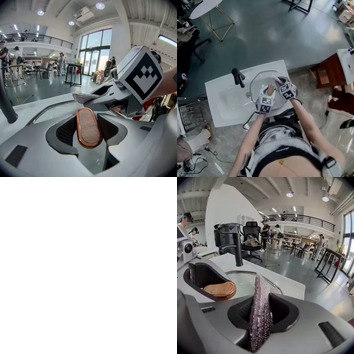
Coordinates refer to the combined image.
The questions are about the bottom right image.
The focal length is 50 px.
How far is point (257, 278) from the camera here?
0.109 meters

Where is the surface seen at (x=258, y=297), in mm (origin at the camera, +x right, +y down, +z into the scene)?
(-10, 49, 71)

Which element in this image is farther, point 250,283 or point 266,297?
point 250,283

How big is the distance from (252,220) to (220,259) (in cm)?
341.7

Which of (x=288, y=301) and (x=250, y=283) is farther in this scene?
(x=250, y=283)

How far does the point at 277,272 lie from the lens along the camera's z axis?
1.108 metres

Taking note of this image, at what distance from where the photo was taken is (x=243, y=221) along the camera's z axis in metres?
2.090

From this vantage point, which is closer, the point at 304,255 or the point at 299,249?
the point at 299,249

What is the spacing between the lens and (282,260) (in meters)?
1.745

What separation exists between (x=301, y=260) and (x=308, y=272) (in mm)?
991

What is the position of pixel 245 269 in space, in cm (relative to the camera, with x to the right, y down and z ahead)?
(-10.5, 2.1, 26.5)

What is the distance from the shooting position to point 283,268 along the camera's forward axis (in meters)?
1.312

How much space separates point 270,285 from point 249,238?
1.467m

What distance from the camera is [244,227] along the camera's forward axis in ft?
4.175

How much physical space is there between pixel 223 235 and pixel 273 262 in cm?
160.0

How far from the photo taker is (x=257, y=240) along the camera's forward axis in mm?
1193

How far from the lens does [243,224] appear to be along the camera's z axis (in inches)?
84.77
